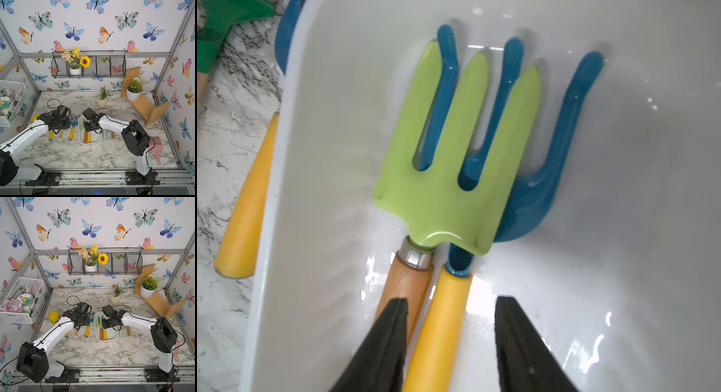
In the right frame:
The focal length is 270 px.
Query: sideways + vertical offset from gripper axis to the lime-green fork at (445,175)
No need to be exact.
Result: 0 cm to the left / 2 cm up
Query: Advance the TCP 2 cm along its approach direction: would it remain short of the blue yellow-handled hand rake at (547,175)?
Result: yep
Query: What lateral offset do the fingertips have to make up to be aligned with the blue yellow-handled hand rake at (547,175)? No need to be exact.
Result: 5 cm to the right
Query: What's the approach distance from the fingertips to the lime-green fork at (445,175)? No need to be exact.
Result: 6 cm
